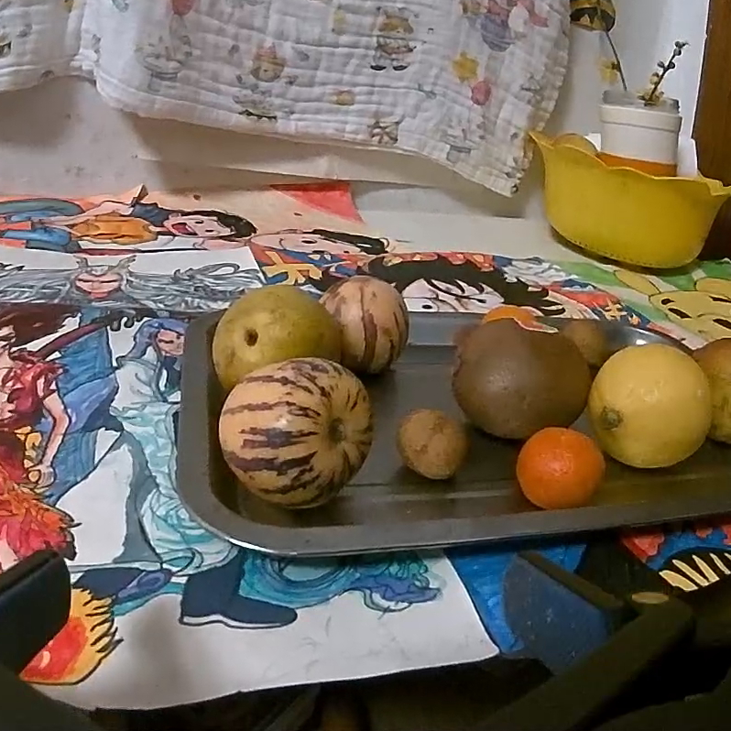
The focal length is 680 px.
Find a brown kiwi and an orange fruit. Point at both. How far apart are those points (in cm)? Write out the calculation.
Brown kiwi: at (517, 379), depth ≈ 26.9 cm
Orange fruit: at (562, 466), depth ≈ 23.2 cm
Offset across the image ≈ 3.3 cm
Depth offset = 26.9 - 23.2 = 3.7 cm
Total distance = sqrt(offset across the image^2 + depth offset^2) = sqrt(3.3^2 + 3.7^2) = 5.0 cm
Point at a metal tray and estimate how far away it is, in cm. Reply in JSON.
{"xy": [481, 491], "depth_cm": 25.7}
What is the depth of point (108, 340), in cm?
33.8
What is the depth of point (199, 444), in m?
0.24
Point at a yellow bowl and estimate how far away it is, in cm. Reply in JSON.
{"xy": [624, 213], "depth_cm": 54.2}
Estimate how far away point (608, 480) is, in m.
0.27
